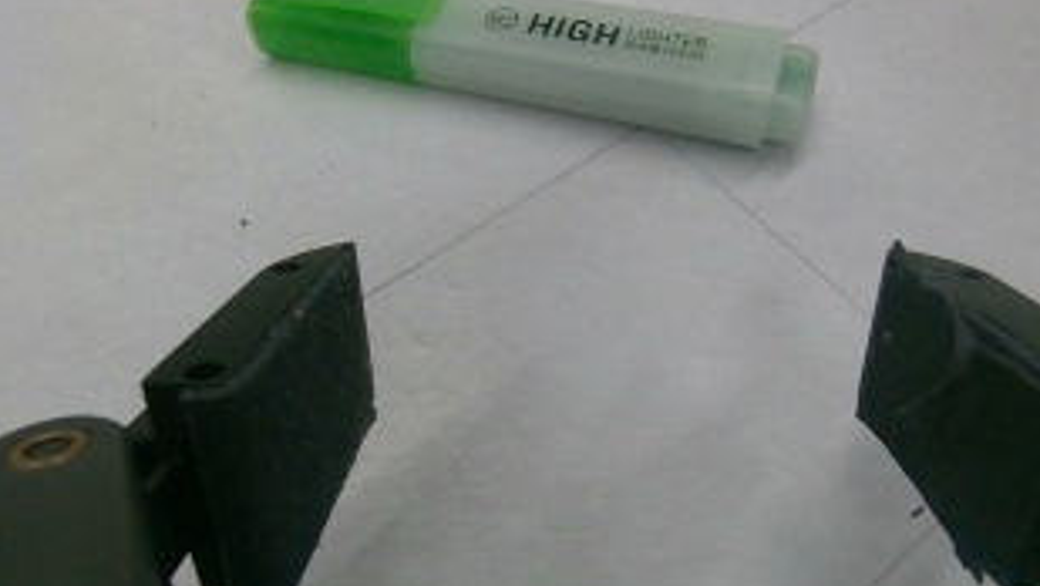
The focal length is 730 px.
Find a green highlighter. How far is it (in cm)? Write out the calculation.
Location: (530, 45)
Edge pixels: (251, 1), (812, 97)
Size in pixels = sqrt((812 - 251)^2 + (97 - 1)^2) = 569 px
Actual size ≈ 12.0 cm
Depth = focal length * actual size / size in pixels = 730 * 12.0 / 569 = 15.4 cm
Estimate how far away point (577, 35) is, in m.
0.146
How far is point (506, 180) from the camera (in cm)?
14.9
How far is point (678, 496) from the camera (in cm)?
11.8
